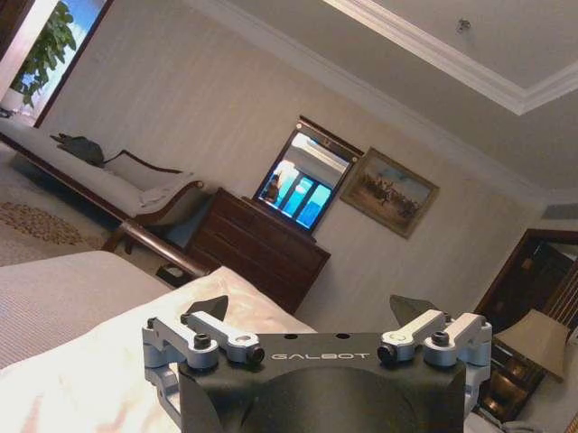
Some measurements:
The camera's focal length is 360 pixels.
Operator: From where this photo was taken, how far away is point x=499, y=338?
[a] 6.38 meters
[b] 2.29 meters
[c] 3.82 meters
[d] 1.37 meters
Robot: b
Operator: How far off is point x=424, y=102 from whoever took this picture?
[a] 4.74 meters
[b] 2.14 meters
[c] 3.18 meters
[d] 7.06 meters
Robot: c
Operator: In terms of distance from the camera, does point x=470, y=140 exceed point x=96, y=305?
[a] No
[b] Yes
Robot: b
Operator: distance point x=324, y=216 and point x=379, y=115
[a] 0.72 meters
[b] 0.45 meters
[c] 1.85 meters
[d] 1.15 meters
Robot: d
Operator: At what distance from the camera does point x=130, y=181 appear?
[a] 3.58 meters
[b] 1.69 meters
Robot: a
Operator: is point x=324, y=216 closer than 5.8 meters to the camera
[a] No
[b] Yes
Robot: b
Operator: Find the depth of point x=379, y=115.
[a] 1.99 meters
[b] 3.54 meters
[c] 1.12 meters
Robot: b
Operator: Distance, point x=130, y=181 to point x=499, y=338?
[a] 1.51 meters
[b] 3.43 meters
[c] 2.27 meters
Robot: b
